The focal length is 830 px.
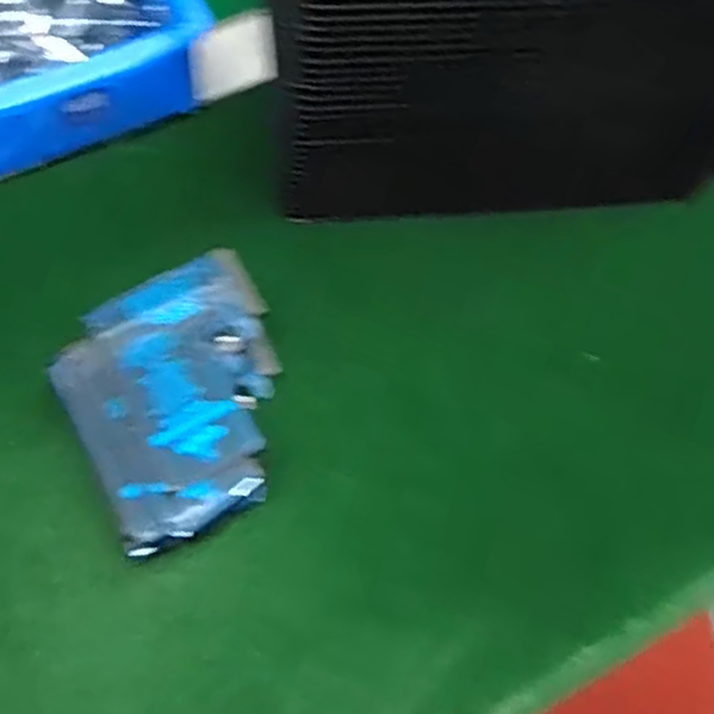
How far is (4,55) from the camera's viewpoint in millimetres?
363

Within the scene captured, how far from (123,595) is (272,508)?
2.48 inches

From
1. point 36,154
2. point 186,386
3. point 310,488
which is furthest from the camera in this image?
point 36,154

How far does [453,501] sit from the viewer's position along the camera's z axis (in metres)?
0.35

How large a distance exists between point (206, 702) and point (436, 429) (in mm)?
130

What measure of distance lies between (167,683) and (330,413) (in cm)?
11.3

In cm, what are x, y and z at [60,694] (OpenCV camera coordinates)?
(-10.6, 11.5, 31.5)

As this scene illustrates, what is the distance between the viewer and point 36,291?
0.36 metres

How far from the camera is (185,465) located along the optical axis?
0.973 feet

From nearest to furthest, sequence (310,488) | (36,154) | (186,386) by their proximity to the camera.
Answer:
1. (186,386)
2. (310,488)
3. (36,154)

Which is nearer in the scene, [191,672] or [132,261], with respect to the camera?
[191,672]

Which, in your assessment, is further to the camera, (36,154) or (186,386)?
(36,154)

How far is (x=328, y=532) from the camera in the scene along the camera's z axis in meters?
0.34

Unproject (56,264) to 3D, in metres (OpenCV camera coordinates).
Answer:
(-0.138, -0.043, 0.368)

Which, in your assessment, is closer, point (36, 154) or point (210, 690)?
point (210, 690)

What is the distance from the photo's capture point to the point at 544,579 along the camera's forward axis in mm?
346

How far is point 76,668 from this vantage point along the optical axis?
0.32 meters

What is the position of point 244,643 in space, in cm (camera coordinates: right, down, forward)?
(-4.2, 9.9, 32.4)

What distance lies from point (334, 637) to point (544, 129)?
0.694 feet

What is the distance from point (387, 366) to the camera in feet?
1.18

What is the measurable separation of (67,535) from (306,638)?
9.7 centimetres

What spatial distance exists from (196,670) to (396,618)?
7.4cm

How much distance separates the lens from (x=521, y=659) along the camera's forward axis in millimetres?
334
